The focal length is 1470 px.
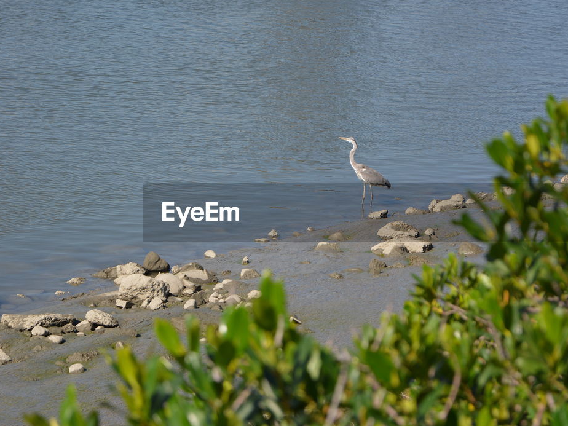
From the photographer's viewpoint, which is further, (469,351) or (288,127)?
(288,127)

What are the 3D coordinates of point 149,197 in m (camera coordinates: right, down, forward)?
(-2.40, -0.27, 26.18)

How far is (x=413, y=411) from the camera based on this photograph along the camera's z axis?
430cm

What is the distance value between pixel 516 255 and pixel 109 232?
61.8 feet

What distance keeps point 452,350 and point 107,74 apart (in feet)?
121

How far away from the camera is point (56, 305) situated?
16962mm

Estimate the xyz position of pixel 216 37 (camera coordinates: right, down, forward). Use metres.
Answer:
(-2.21, -5.71, 48.03)

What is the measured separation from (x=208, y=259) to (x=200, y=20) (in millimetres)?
32355

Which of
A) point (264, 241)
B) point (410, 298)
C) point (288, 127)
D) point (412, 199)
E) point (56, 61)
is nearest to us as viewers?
point (410, 298)

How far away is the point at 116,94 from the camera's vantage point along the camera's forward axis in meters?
37.5

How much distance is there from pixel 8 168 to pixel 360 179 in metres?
6.70

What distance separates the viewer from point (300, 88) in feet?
133

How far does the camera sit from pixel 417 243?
768 inches

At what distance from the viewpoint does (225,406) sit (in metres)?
3.82

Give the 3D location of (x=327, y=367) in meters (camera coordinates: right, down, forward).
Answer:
(0.12, 0.43, 4.12)

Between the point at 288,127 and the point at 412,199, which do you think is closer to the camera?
the point at 412,199

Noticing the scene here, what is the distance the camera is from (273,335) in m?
3.88

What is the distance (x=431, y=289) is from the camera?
20.1ft

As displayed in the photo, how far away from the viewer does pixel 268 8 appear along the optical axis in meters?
57.2

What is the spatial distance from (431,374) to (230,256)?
1621 centimetres

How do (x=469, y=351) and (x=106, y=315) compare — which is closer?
(x=469, y=351)

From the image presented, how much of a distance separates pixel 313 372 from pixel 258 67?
39.2 metres

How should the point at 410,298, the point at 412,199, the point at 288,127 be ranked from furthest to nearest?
1. the point at 288,127
2. the point at 412,199
3. the point at 410,298
